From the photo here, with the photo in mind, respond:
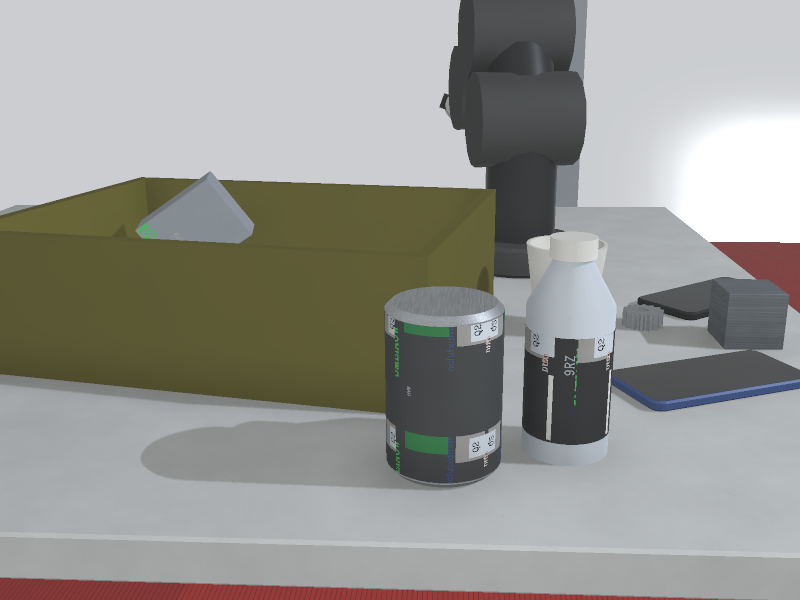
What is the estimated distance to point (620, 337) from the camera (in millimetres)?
809

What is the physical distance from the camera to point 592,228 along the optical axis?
4.201ft

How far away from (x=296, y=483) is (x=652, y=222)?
0.921 m

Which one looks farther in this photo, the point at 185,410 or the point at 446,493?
the point at 185,410

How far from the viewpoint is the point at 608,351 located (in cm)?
55.3

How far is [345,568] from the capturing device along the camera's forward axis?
48.5 centimetres

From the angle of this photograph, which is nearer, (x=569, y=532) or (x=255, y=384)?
(x=569, y=532)

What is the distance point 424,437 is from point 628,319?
1.219 ft

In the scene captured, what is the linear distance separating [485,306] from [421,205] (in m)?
0.385

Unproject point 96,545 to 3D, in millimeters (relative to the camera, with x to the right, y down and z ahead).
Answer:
(-170, 137, 490)

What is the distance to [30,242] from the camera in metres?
0.687

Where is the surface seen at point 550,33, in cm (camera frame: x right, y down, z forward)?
(17.2, -30.5, 100.4)

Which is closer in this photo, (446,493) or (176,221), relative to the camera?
(446,493)

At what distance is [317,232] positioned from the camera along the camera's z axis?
0.935 metres

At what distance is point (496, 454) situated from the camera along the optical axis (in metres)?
0.549

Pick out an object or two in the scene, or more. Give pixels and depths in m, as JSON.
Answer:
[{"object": "box", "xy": [199, 216], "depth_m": 0.880}, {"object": "gear", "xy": [642, 317], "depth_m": 0.821}]

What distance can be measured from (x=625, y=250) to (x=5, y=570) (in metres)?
0.856

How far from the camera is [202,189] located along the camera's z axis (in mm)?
869
